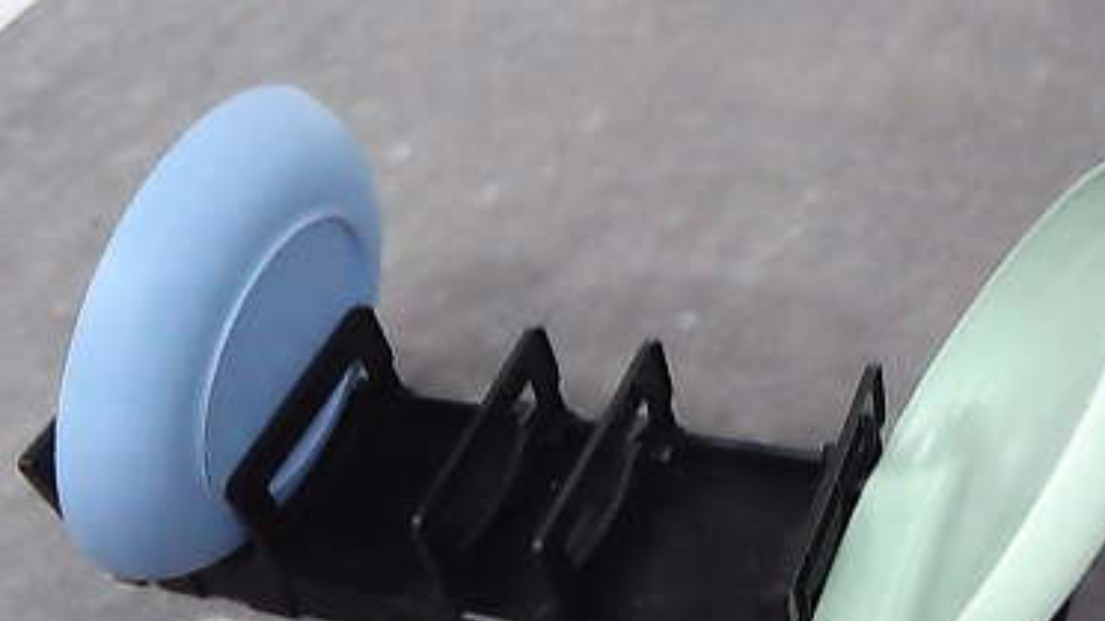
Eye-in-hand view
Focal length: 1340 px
[INFO] the blue plate at x=245, y=245 maximum length: 182 millimeters
[INFO] viewer distance to the blue plate at x=245, y=245: 460 millimeters
